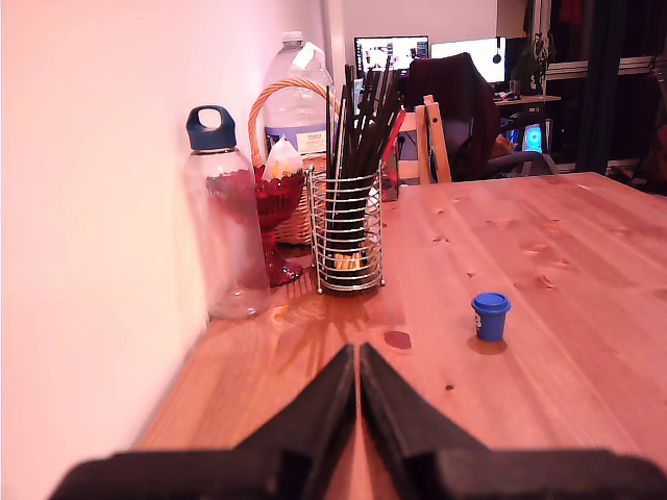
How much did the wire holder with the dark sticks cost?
Can't tell from the photo.
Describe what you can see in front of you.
A wooden table stretches away from my black gripper, with a small blue lidded container sitting on it. Along the wall on the left are clear bottles, a red glass dish, a wicker basket and a wire holder full of dark sticks. In the background there are lit monitors on a desk and a chair with something dark draped over it.
From the camera, how far is the point at (113, 161)? [inches]
16.1 in.
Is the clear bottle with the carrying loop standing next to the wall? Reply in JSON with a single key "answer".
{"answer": "yes"}
